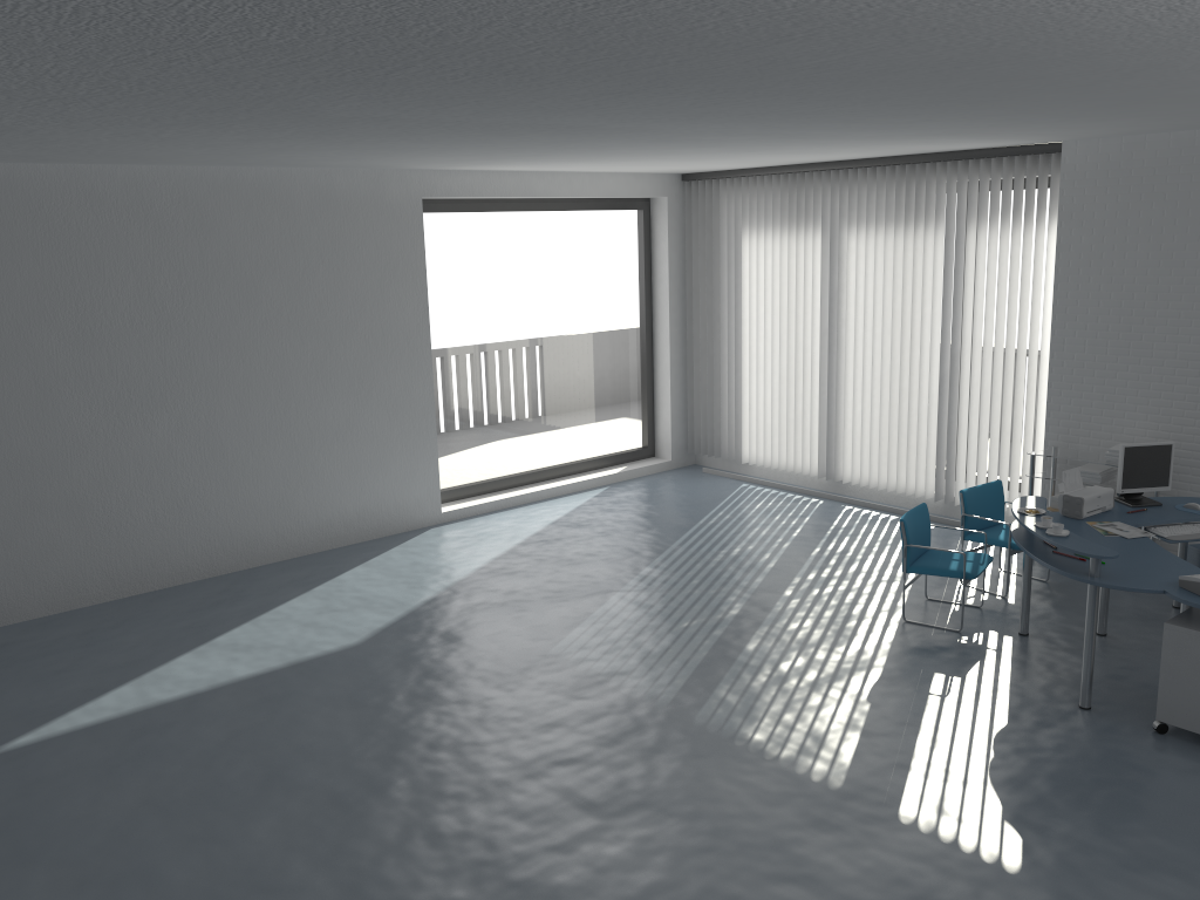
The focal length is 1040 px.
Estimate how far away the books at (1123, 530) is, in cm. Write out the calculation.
Endpoints: (1088, 523), (1151, 535)
Real size ~ 38.7 cm
Apparent size = sqrt((1151 - 1088)**2 + (535 - 523)**2) = 64 px
Distance from the camera = focal length * real size / apparent size = 1040 * 38.7 / 64 = 628.9 cm
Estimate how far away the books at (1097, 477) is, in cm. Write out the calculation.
Endpoints: (1080, 476), (1116, 473)
Real size ~ 27.6 cm
Apparent size = sqrt((1116 - 1080)**2 + (476 - 473)**2) = 36 px
Distance from the camera = focal length * real size / apparent size = 1040 * 27.6 / 36 = 797.3 cm
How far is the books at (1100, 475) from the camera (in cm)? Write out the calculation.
Endpoints: (1080, 476), (1117, 472)
Real size ~ 27.8 cm
Apparent size = sqrt((1117 - 1080)**2 + (476 - 472)**2) = 37 px
Distance from the camera = focal length * real size / apparent size = 1040 * 27.8 / 37 = 781.4 cm
